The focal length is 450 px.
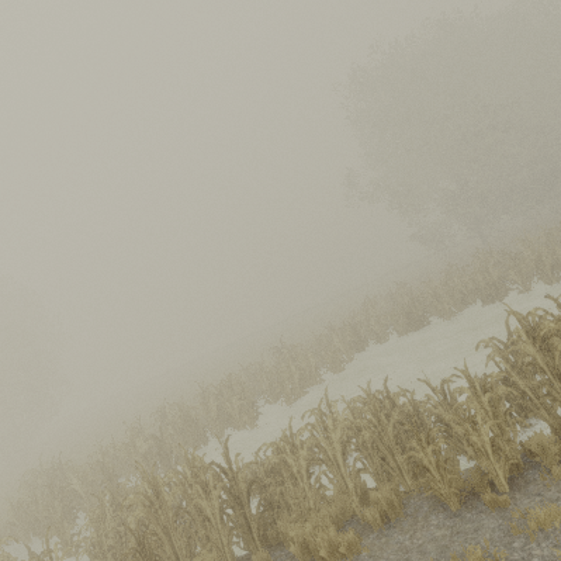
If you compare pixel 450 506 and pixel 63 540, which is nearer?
pixel 450 506

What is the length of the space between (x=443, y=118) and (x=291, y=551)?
97.8 ft

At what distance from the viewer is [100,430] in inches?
1178

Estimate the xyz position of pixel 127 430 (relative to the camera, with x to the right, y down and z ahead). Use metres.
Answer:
(-6.05, 5.86, 17.37)

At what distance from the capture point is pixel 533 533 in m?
5.35

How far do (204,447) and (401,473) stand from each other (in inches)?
414

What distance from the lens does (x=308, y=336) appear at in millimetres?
30196

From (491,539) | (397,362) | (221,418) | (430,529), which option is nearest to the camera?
(491,539)

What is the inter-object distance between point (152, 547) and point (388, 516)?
11.7 feet

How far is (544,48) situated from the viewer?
33.2m

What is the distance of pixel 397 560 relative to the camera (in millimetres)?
5842

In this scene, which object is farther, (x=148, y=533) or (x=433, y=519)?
(x=148, y=533)

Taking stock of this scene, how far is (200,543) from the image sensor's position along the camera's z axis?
7.54 meters

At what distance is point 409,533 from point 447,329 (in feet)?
47.6

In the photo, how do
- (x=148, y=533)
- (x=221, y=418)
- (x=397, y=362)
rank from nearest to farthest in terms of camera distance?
1. (x=148, y=533)
2. (x=221, y=418)
3. (x=397, y=362)

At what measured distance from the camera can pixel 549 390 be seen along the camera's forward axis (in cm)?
715

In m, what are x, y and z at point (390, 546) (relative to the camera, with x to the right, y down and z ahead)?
(1.40, 3.48, 6.16)

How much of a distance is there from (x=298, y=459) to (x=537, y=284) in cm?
1557

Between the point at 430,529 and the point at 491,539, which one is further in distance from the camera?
the point at 430,529
